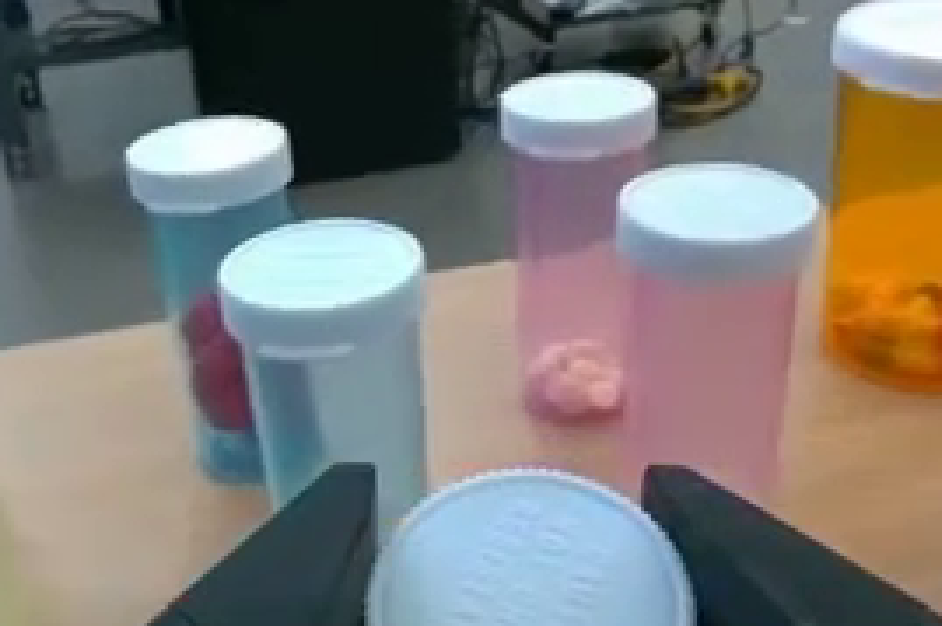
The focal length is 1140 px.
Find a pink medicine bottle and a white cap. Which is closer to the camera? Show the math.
Pink medicine bottle: pixel (576, 113), depth ≈ 19.1 cm
White cap: pixel (527, 582), depth ≈ 8.8 cm
Compare the depths: 8.8 < 19.1
Closer: white cap
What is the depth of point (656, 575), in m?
0.088
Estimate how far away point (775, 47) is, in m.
3.112
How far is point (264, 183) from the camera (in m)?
0.186
